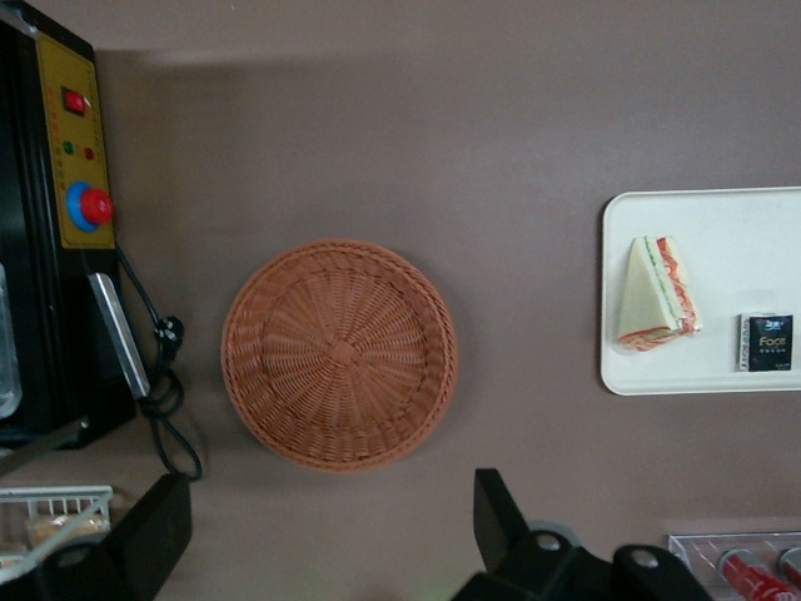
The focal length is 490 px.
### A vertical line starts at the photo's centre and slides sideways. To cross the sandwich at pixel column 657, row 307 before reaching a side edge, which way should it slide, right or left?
Right

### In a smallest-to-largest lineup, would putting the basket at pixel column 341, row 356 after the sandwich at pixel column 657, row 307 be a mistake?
No

